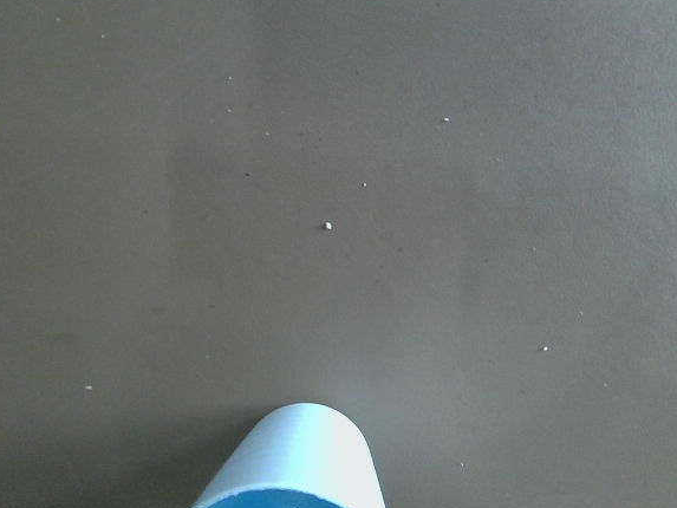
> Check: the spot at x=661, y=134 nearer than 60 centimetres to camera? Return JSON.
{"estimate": true}
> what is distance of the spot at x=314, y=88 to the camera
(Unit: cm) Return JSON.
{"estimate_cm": 23}
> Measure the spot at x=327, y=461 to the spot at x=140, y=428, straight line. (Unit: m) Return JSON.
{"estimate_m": 0.11}
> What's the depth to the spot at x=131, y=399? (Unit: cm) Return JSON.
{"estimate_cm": 25}
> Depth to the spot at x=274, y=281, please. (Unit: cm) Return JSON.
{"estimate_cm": 24}
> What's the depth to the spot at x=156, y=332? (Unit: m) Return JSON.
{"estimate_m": 0.25}
